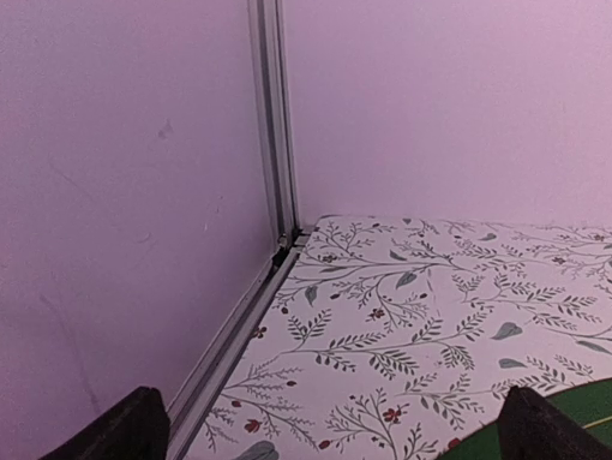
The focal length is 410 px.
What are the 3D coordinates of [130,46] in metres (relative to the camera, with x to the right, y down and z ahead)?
(-0.130, -0.131, 0.260)

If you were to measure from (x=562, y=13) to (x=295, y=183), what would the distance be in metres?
0.391

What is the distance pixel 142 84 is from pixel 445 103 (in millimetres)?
327

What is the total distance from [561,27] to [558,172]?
0.575 ft

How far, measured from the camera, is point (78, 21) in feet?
0.689

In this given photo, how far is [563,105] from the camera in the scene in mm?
391

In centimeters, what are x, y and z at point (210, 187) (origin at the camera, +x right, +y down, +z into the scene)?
(-9.3, -4.0, 39.0)

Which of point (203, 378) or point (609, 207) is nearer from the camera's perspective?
point (203, 378)

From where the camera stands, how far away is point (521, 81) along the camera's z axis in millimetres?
395

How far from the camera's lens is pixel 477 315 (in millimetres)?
339

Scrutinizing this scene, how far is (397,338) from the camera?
0.328m

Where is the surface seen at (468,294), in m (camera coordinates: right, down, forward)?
(0.154, 0.063, 0.366)

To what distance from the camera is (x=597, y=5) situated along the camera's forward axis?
32.4cm

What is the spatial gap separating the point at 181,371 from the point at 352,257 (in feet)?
0.708

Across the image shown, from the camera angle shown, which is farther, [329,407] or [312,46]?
[312,46]

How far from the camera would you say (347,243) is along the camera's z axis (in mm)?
478

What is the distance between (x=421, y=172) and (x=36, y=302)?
1.394ft

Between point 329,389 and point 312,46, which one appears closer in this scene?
point 329,389

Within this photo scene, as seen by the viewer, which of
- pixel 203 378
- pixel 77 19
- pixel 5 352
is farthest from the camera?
pixel 203 378

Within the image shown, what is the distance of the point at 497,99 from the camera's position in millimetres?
414

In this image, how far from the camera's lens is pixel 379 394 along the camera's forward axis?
277mm

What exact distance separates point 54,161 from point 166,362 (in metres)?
0.194

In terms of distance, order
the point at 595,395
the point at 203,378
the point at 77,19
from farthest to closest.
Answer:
the point at 203,378, the point at 595,395, the point at 77,19
